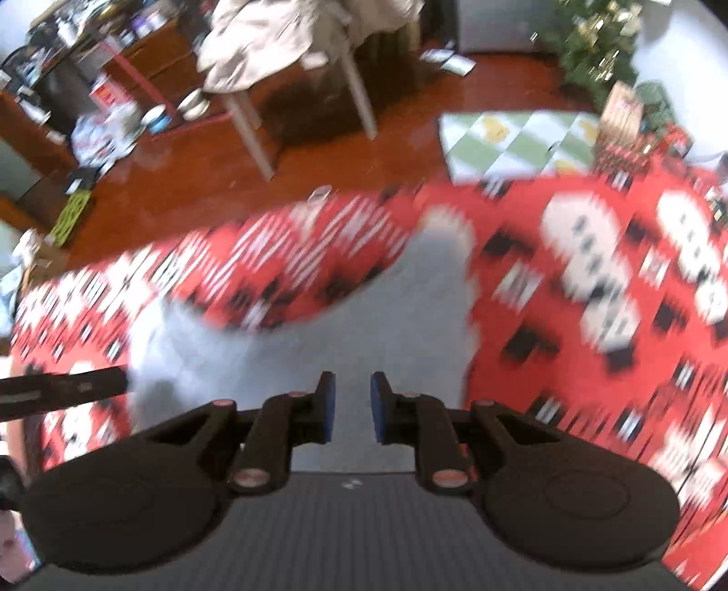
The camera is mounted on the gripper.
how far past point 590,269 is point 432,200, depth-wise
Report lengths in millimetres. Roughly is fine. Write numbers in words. fifty-one millimetres
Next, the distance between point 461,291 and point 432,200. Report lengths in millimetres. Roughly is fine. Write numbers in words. eighty-three millimetres
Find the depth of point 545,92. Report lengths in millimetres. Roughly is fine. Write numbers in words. nine hundred thirteen millimetres
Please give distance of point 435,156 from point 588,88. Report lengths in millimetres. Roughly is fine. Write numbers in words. six hundred sixty millimetres
